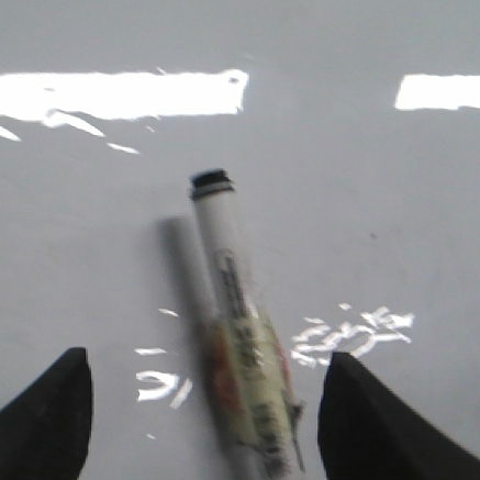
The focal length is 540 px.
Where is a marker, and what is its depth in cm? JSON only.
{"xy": [250, 376], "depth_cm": 17.4}
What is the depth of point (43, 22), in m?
0.18
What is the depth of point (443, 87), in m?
0.27
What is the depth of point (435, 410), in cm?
23.7
